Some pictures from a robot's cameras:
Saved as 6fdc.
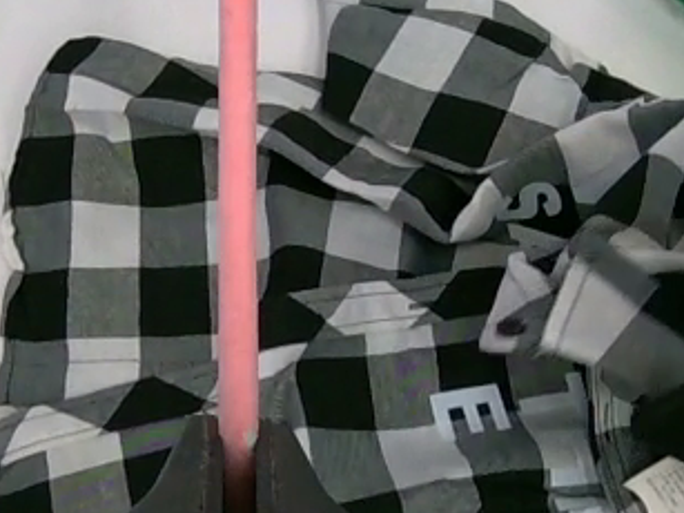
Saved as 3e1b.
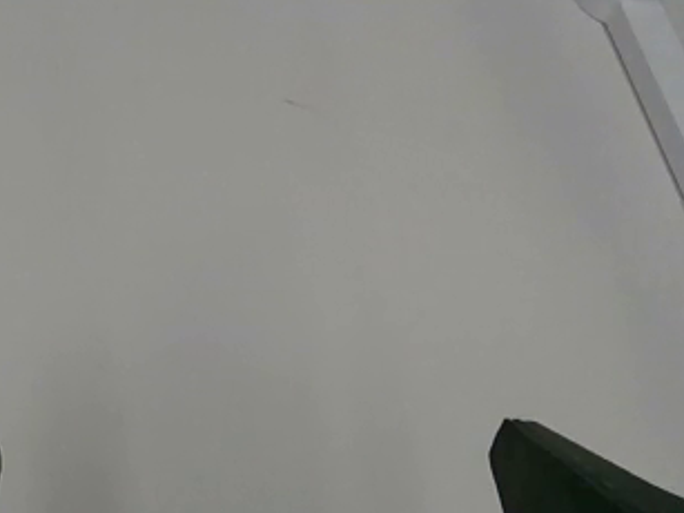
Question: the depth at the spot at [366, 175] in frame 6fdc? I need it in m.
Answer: The depth is 0.474 meters.

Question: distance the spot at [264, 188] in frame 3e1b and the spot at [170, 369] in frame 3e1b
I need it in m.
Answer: That's roughly 0.114 meters.

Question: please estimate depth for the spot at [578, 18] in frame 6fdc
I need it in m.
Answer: Depth: 0.568 meters.

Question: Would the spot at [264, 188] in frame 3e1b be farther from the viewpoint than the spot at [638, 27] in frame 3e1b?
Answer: no

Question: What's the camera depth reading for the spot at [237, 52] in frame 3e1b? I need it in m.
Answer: Depth: 0.492 meters.

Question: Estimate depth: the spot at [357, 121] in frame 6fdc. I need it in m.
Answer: About 0.505 meters.

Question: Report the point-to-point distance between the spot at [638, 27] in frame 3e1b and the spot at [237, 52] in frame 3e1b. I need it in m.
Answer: About 0.256 meters, straight-line.

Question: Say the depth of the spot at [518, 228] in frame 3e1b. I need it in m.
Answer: The depth is 0.480 meters.

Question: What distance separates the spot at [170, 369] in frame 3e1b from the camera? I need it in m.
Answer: 0.379 meters, roughly.

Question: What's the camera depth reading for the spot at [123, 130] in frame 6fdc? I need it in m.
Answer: Maybe 0.478 meters.

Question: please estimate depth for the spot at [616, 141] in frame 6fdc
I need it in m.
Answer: Around 0.429 meters.

